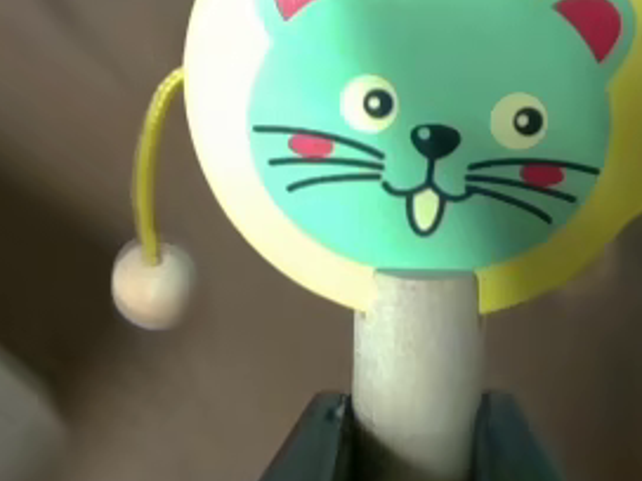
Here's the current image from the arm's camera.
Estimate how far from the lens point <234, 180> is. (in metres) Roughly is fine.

It's about 0.09 metres away.

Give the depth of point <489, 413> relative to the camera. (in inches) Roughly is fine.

It's roughly 3 inches from the lens.

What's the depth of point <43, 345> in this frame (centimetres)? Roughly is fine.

I'd say 32 centimetres.

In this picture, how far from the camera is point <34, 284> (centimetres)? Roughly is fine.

Around 33 centimetres.

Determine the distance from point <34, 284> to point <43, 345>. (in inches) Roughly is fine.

1 inch or so.

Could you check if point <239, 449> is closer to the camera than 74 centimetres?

Yes

